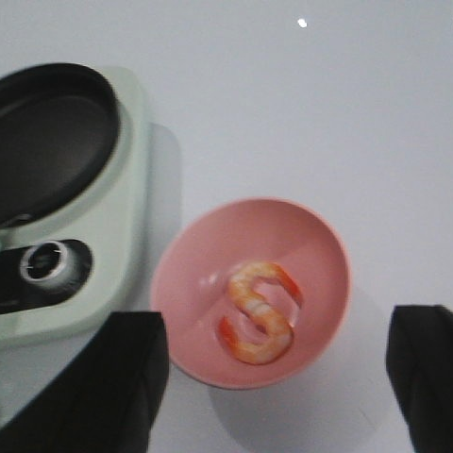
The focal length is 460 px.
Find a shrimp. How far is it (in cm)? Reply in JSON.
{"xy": [267, 318], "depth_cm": 33.2}
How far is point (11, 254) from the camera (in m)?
0.340
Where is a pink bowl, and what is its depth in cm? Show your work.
Location: (280, 231)
Endpoints: (220, 206), (286, 376)
Size in the image = √((286 − 220)² + (376 − 206)²) = 182 px
Real size ≈ 12.3 cm
Distance from the camera = focal length × real size / size in the image = 460 × 12.3 / 182 = 31.1 cm
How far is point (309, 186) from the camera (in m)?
0.400
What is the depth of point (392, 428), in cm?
29.7
